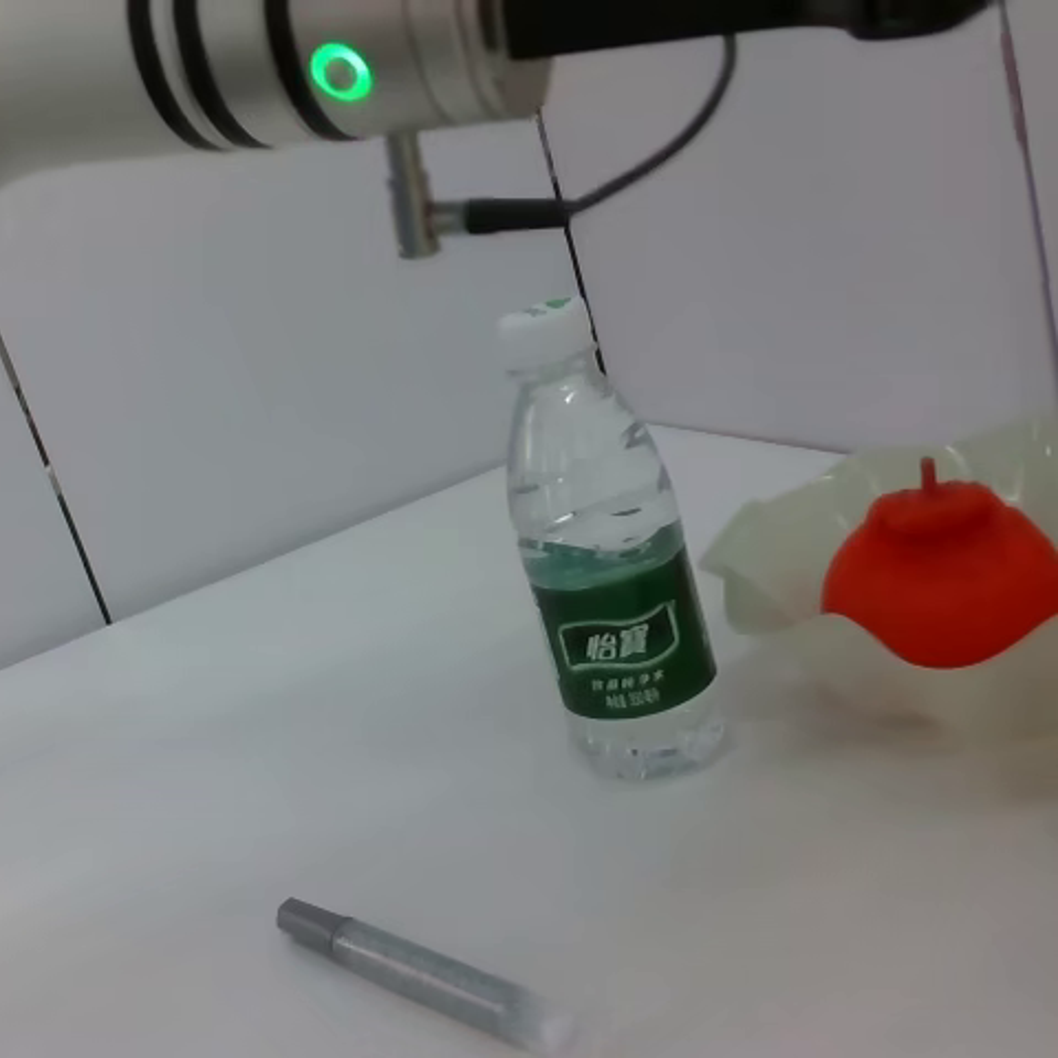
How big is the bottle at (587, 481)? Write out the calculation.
Actual size ≈ 18.0 cm
Opposite edges: (546, 305), (657, 777)
Apparent size = sqrt((657 - 546)^2 + (777 - 305)^2) = 485 px
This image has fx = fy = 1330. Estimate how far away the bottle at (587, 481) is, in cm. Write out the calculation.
Depth = focal length * actual size / apparent size = 1330 * 18.0 / 485 = 49.4 cm
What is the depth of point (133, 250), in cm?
88.0
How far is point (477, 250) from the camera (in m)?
0.971
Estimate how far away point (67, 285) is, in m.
0.869
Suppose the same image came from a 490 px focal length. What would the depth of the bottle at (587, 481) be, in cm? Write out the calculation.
Depth = focal length * actual size / apparent size = 490 * 18.0 / 485 = 18.2 cm
